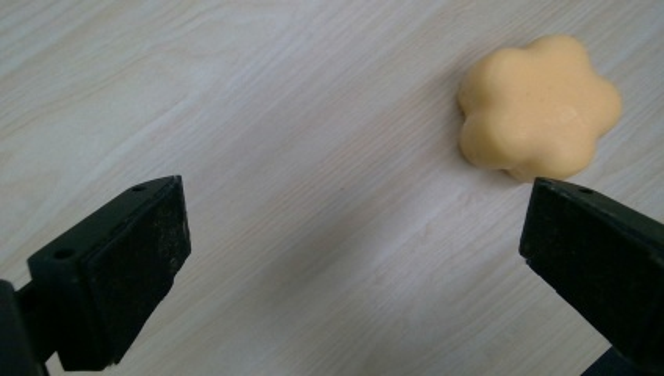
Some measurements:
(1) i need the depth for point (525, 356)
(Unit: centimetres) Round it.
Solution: 17
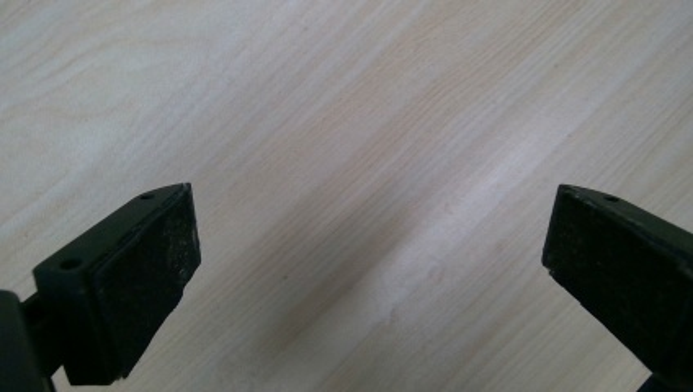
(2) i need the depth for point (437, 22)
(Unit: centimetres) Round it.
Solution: 15
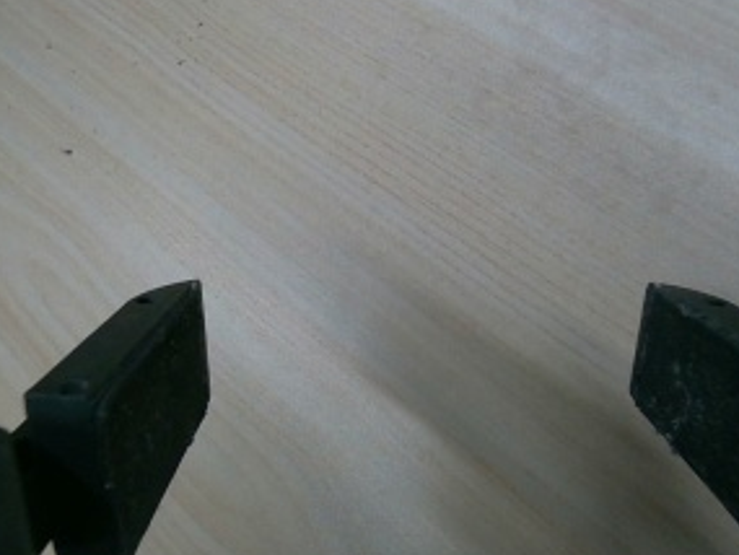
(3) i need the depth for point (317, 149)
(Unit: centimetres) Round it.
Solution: 15
